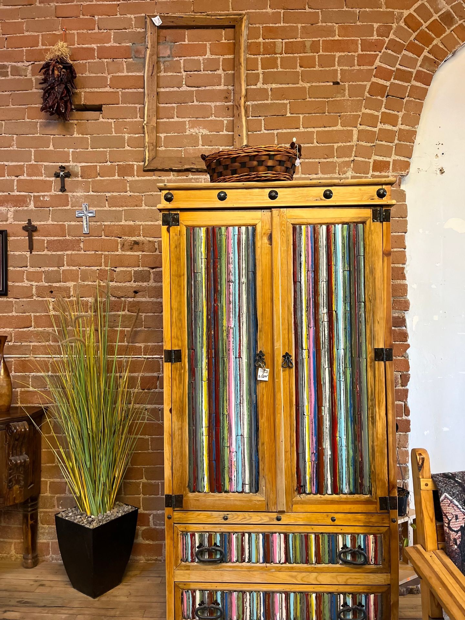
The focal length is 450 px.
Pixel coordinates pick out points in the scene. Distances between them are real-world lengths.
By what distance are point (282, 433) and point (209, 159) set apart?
1.26 meters

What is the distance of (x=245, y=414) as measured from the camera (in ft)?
6.16

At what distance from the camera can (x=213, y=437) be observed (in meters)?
1.88

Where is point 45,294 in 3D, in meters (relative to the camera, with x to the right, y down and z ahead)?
(-1.13, -0.10, 2.70)

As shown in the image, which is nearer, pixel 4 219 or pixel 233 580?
pixel 233 580

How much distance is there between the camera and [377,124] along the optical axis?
8.55ft

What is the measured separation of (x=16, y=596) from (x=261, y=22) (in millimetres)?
3429

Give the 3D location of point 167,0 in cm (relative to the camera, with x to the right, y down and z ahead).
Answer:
(-39, -183, 265)

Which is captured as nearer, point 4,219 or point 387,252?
point 387,252

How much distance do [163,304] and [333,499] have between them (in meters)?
1.09

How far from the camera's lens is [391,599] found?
179 cm

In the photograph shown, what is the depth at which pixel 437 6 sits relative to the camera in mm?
2592

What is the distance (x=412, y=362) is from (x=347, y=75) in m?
1.74

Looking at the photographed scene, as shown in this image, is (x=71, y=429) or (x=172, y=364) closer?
(x=172, y=364)

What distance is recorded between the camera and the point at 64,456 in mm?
2314

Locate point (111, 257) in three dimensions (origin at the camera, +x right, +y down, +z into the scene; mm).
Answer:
(-730, -318, 2689)

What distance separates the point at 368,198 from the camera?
184cm

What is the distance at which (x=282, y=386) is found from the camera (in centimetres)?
185

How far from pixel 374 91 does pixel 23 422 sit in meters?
2.74

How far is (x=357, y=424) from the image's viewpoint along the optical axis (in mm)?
1848

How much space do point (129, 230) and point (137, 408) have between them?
1064 mm
